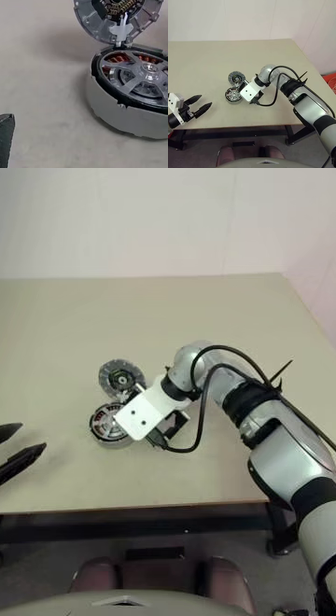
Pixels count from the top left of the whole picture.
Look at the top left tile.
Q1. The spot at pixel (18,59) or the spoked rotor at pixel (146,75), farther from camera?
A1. spot at pixel (18,59)

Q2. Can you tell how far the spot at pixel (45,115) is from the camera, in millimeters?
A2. 210

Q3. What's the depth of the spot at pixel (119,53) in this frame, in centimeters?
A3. 23.2

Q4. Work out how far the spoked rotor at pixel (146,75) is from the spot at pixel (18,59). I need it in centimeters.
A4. 11.3

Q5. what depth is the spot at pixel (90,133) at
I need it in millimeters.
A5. 206

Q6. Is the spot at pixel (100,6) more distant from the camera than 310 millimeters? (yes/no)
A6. no

